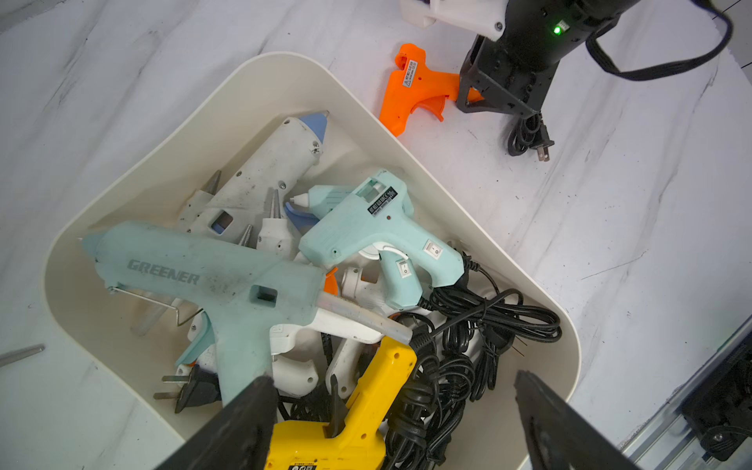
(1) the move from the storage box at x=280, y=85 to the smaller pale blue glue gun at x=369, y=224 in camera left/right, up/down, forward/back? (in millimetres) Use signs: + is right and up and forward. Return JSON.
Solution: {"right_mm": 80, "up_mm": -115, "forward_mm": -30}
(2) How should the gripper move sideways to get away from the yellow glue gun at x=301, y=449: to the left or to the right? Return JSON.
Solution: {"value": "right"}
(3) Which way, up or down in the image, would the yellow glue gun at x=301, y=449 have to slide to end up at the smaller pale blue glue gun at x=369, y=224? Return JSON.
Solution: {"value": "up"}
